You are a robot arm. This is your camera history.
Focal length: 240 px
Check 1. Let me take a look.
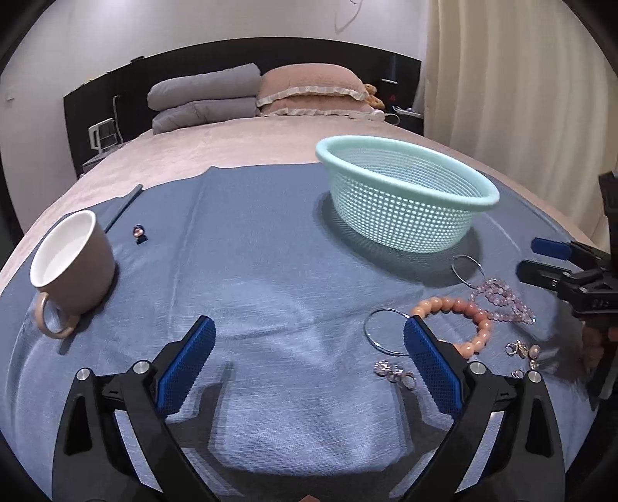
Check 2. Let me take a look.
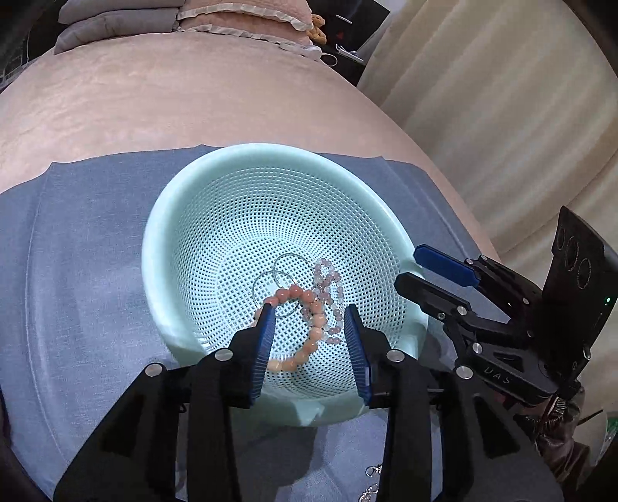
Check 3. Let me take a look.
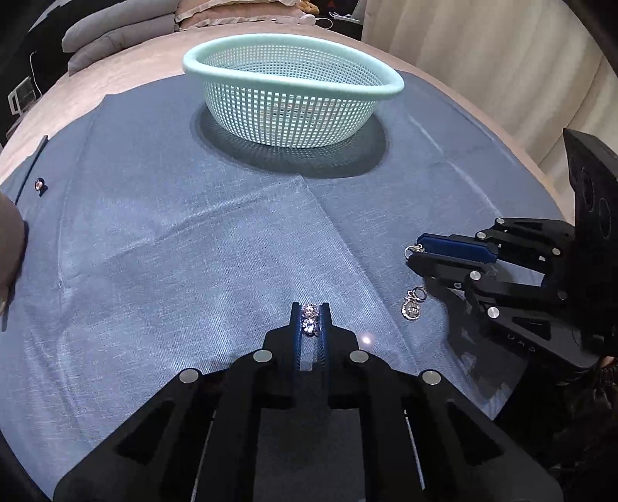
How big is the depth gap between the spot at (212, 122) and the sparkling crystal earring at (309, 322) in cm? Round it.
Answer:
7 cm
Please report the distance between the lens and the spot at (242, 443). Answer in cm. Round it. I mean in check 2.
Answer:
13 cm
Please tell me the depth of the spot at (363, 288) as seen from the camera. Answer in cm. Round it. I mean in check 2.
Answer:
22 cm
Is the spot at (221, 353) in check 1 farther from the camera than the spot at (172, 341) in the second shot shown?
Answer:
yes
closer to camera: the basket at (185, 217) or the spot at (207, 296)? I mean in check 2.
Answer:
the basket at (185, 217)
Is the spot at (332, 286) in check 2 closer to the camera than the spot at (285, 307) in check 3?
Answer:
no
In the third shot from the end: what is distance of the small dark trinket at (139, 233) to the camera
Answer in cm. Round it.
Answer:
22 cm
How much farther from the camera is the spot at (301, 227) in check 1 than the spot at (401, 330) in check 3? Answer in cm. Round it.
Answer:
12 cm
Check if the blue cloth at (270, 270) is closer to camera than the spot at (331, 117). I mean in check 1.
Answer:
yes
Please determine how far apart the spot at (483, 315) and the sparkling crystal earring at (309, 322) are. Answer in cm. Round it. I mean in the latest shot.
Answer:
9 cm
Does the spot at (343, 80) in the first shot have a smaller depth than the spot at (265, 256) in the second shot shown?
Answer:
no
